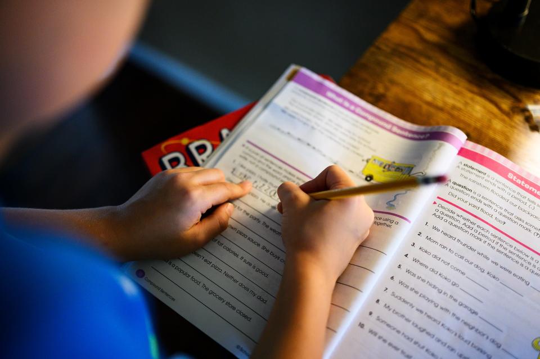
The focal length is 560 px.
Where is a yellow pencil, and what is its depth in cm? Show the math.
Pixel: (377, 188)
Edges: (311, 196), (447, 178)
Apparent span = sqrt((447 - 311)^2 + (196 - 178)^2) = 137 px
Physical span: about 11.2 cm
Distance from the camera = focal length * physical span / apparent span = 560 * 11.2 / 137 = 45.8 cm
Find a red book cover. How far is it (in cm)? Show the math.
Pixel: (194, 142)
Edges: (147, 166), (328, 76)
Apparent span = sqrt((328 - 147)^2 + (166 - 76)^2) = 202 px
Physical span: about 22.3 cm
Distance from the camera = focal length * physical span / apparent span = 560 * 22.3 / 202 = 61.8 cm
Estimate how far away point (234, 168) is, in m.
0.594
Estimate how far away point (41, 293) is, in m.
0.470
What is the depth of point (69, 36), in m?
0.341
